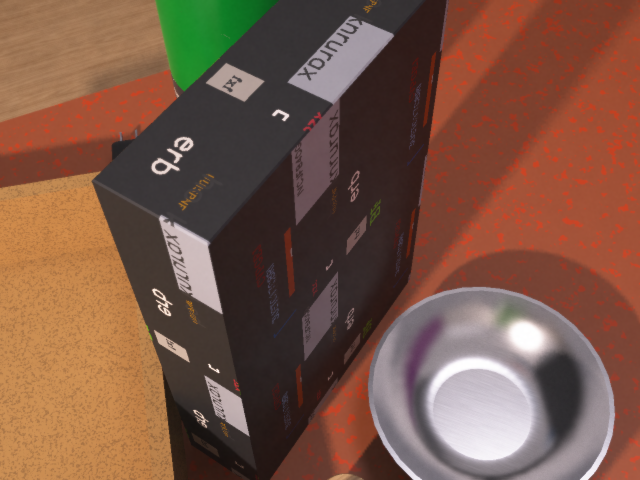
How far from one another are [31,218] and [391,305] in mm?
264

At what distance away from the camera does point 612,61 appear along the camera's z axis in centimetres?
74.5

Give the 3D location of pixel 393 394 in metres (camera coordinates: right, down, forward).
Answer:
(0.048, 0.101, 0.543)

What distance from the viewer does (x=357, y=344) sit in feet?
1.854

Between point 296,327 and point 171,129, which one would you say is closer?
point 171,129

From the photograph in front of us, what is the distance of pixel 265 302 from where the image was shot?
1.238ft

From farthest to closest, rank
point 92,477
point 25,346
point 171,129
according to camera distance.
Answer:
point 25,346 → point 92,477 → point 171,129

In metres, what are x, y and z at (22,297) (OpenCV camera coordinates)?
(-0.218, 0.042, 0.607)

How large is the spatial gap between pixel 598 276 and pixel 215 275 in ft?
1.265

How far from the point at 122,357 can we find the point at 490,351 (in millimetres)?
255

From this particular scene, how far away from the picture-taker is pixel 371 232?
1.548 ft

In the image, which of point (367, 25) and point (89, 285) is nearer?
point (367, 25)

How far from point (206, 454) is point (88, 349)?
0.384 feet

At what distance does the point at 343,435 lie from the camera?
0.546m

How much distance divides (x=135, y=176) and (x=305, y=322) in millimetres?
155

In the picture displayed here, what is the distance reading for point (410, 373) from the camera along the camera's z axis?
0.558 meters

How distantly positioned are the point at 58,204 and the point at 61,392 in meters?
0.130

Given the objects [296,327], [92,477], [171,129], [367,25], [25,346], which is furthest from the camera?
[25,346]

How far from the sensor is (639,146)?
0.686 metres

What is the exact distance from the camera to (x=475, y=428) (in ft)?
1.782

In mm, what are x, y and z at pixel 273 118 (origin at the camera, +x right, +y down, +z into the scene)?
(-19, -49, 336)

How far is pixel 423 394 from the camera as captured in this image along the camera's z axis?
1.828ft
